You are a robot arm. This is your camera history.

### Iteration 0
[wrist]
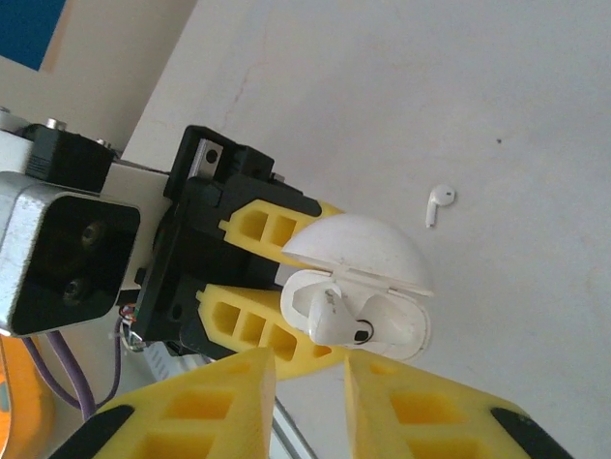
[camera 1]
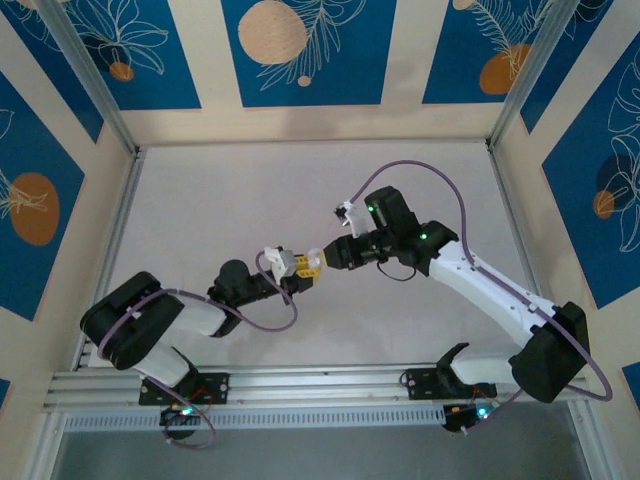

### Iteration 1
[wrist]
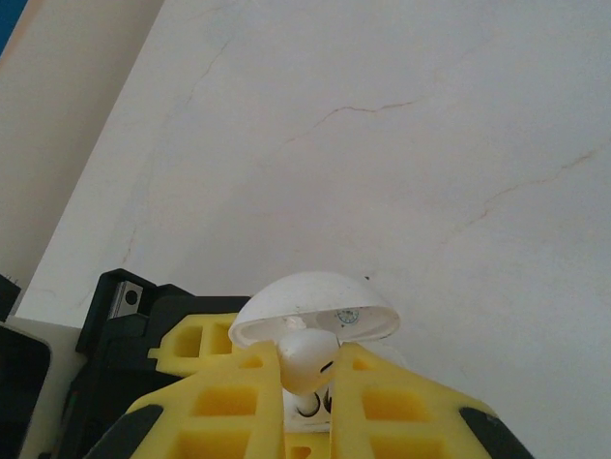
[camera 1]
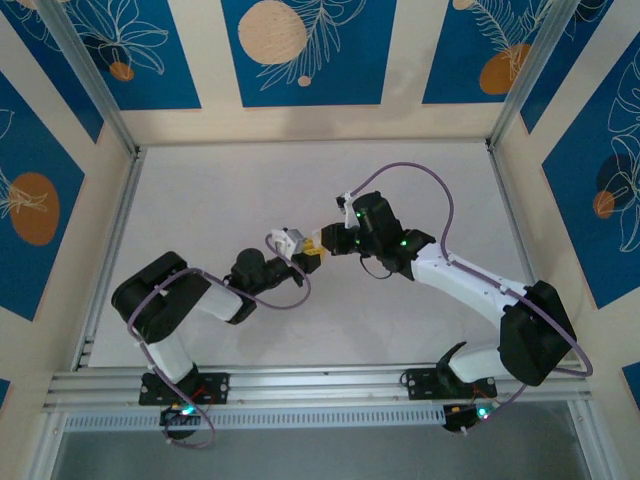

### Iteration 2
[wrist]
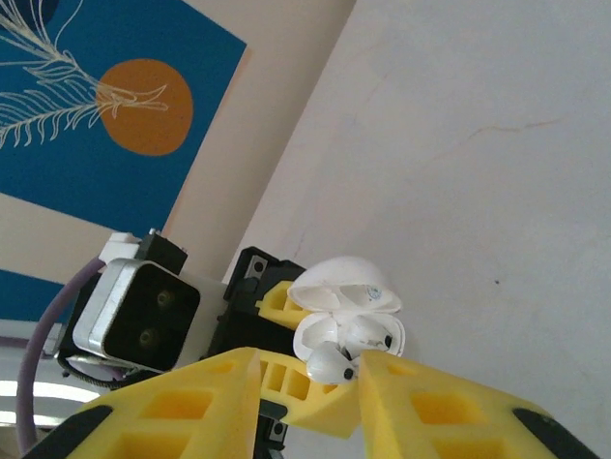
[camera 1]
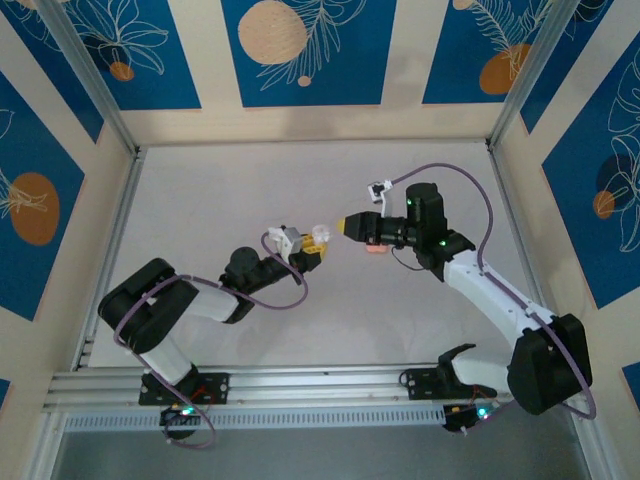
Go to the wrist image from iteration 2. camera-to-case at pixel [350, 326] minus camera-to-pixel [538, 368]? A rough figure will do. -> Approximately -12 centimetres.
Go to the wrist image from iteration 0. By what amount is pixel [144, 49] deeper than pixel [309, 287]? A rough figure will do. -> Approximately 48 centimetres.
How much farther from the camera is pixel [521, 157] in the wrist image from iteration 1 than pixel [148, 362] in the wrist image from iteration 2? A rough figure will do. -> 8 centimetres.
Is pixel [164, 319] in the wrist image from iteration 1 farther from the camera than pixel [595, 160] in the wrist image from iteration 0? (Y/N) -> N.
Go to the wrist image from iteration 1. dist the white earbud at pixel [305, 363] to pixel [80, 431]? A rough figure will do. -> Approximately 8 centimetres.
